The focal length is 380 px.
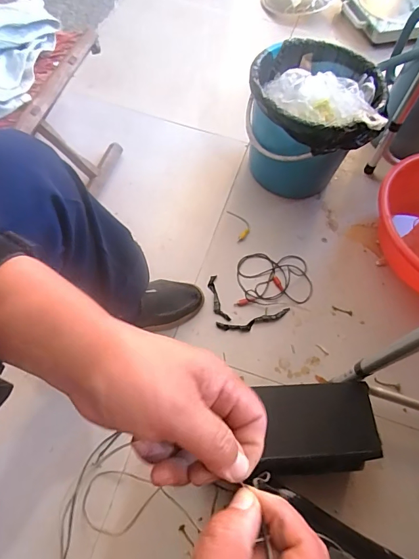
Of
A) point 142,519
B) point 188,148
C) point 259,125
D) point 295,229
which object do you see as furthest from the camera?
point 188,148

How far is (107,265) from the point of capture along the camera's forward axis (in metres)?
0.479

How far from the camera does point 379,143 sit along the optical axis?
0.885 metres

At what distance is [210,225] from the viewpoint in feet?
2.931

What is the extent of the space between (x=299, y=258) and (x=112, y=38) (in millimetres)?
896

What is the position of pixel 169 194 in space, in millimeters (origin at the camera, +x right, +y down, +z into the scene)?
(-97, -207, 930)

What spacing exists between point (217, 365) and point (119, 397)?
0.061 metres

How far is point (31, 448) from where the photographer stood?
664 mm

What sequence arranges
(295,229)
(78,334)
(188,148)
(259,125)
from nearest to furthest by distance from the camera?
(78,334) → (259,125) → (295,229) → (188,148)

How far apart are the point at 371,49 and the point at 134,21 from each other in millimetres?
745

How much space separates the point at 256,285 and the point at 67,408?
1.442ft

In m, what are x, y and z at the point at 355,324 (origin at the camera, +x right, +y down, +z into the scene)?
(0.301, 0.093, 0.789)

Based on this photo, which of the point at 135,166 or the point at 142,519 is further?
the point at 135,166

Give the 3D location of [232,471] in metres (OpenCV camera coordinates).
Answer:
(0.013, 0.109, 0.219)

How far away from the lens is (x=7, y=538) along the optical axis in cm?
60.5

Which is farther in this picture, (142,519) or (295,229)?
(295,229)

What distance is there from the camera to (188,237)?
0.879m

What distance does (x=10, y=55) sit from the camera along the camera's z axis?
0.657 metres

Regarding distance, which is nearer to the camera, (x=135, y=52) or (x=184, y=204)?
(x=184, y=204)

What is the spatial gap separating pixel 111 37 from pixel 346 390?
117.9 centimetres

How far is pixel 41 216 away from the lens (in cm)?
33.7

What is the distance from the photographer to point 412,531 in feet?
2.085

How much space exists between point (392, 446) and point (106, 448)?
1.682 ft
